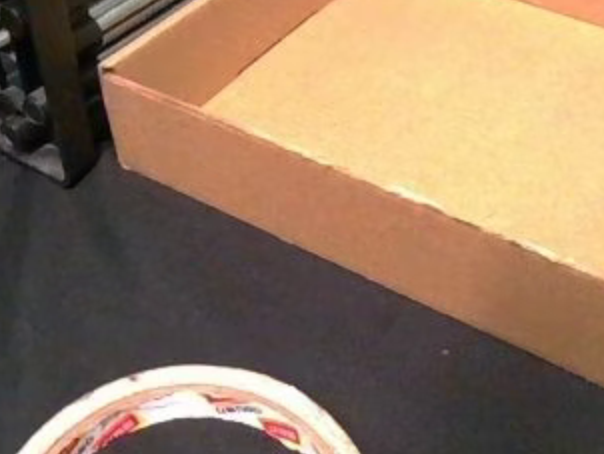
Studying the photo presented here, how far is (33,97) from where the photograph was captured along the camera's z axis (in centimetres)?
26.0

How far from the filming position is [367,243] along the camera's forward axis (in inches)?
9.27

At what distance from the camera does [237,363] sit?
0.724ft

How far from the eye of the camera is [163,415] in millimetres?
206

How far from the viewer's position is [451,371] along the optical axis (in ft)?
0.722

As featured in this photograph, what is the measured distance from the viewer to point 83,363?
0.722 feet

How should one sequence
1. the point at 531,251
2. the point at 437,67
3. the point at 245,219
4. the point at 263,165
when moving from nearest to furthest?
the point at 531,251 → the point at 263,165 → the point at 245,219 → the point at 437,67

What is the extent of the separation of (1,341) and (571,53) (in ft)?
0.852

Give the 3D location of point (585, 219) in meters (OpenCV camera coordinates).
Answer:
(0.097, -0.003, 0.268)

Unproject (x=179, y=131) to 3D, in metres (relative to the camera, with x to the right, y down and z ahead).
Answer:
(-0.039, -0.030, 0.254)

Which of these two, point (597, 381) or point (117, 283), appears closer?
point (597, 381)

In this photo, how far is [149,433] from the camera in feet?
0.669

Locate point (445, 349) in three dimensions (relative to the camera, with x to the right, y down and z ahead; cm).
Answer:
(4.2, 3.6, 22.6)

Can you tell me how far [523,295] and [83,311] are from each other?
0.127 metres

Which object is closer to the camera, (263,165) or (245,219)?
(263,165)

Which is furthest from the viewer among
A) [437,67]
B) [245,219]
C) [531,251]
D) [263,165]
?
[437,67]

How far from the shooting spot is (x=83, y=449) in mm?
197

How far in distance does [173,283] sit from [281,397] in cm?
6.0

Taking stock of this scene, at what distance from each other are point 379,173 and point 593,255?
7.9cm

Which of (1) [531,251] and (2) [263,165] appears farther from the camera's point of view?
(2) [263,165]

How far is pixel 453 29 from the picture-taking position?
1.176 feet

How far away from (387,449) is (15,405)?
0.100 metres

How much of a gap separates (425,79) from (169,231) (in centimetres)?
13.1
